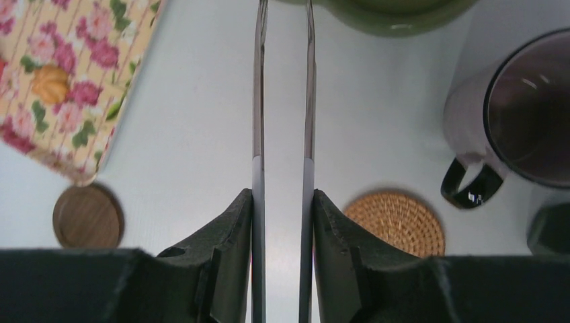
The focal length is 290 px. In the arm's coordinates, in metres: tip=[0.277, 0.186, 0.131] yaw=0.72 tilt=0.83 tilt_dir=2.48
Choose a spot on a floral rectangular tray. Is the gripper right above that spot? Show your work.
Floral rectangular tray: at (86, 36)
Going straight down, the gripper lands at: (311, 169)
Offset right in the image: about -0.240 m
Offset up in the image: about 0.136 m
Image right, in the arm's axes = (cos(yaw), sin(yaw)) = (cos(0.72), sin(0.72)) = (0.752, 0.659)
Image up, in the arm's axes = (-sin(yaw), cos(yaw)) = (-0.659, 0.752)
Move = offset right * image right + offset up * image up = -0.240 * (0.752, 0.659) + 0.136 * (-0.659, 0.752) = (-0.270, -0.056) m
Target = tip + move = (0.277, 0.186) + (-0.270, -0.056) = (0.007, 0.130) m
Length of the move = sqrt((-0.270)^2 + (-0.056)^2) = 0.276 m
Lined up (within 0.02 m)? 0.276 >= 0.02, so no
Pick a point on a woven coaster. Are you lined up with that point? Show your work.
Woven coaster: at (394, 217)
Going straight down, the gripper lands at: (311, 169)
Offset right in the image: about 0.075 m
Offset up in the image: about -0.040 m
Image right, in the arm's axes = (cos(yaw), sin(yaw)) = (cos(0.72), sin(0.72)) = (0.752, 0.659)
Image up, in the arm's axes = (-sin(yaw), cos(yaw)) = (-0.659, 0.752)
Move = offset right * image right + offset up * image up = 0.075 * (0.752, 0.659) + (-0.040) * (-0.659, 0.752) = (0.083, 0.019) m
Target = tip + move = (0.277, 0.186) + (0.083, 0.019) = (0.360, 0.205) m
Length of the move = sqrt(0.083^2 + 0.019^2) = 0.085 m
Lined up (within 0.02 m)? 0.085 >= 0.02, so no
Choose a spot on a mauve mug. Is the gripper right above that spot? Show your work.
Mauve mug: at (507, 108)
Going straight down, the gripper lands at: (311, 169)
Offset right in the image: about 0.160 m
Offset up in the image: about 0.053 m
Image right, in the arm's axes = (cos(yaw), sin(yaw)) = (cos(0.72), sin(0.72)) = (0.752, 0.659)
Image up, in the arm's axes = (-sin(yaw), cos(yaw)) = (-0.659, 0.752)
Move = offset right * image right + offset up * image up = 0.160 * (0.752, 0.659) + 0.053 * (-0.659, 0.752) = (0.085, 0.145) m
Target = tip + move = (0.277, 0.186) + (0.085, 0.145) = (0.362, 0.331) m
Length of the move = sqrt(0.085^2 + 0.145^2) = 0.168 m
Lined up (within 0.02 m)? 0.168 >= 0.02, so no
